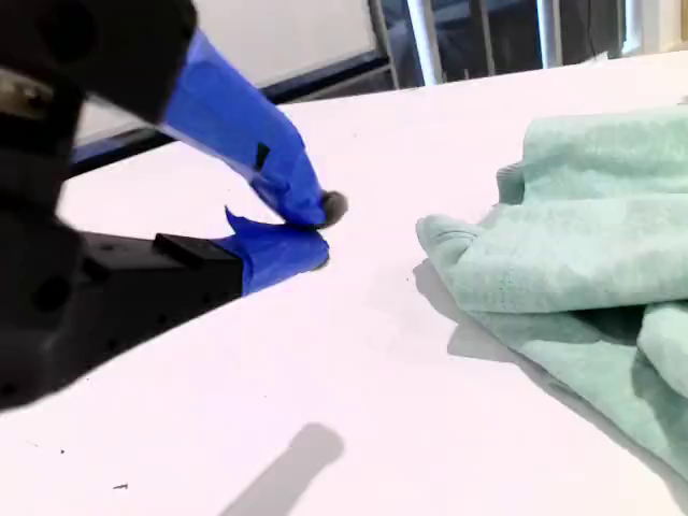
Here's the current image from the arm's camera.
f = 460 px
Question: Of the point at (455, 43) and the point at (294, 390), which has the smaller depth?
Answer: point at (294, 390)

Question: How far away does the point at (244, 452) sit from the point where this was shot? Answer in cm. Leave out the unit.
Answer: 13.2

Question: the camera and the point at (301, 24) more than 53 cm apart?
Answer: Yes

Question: What's the camera depth reading for the point at (386, 172)? Answer in cm. Leave out the unit.
Answer: 30.1

Question: Quick one: depth of the point at (259, 311)? Answer in cm. Leave out the unit.
Answer: 20.9

Question: Based on this photo, what's the distance between the point at (301, 24) and the point at (259, 311)? Answer in cm. Leave out the unit.
Answer: 131.8

